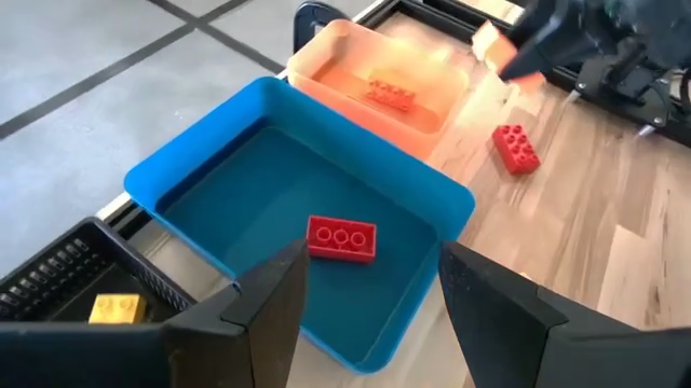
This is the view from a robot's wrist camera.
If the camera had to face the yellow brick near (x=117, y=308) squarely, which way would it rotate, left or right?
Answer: left
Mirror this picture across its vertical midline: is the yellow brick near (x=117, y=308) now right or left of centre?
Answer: right
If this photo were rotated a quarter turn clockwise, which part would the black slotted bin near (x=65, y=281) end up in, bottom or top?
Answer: top
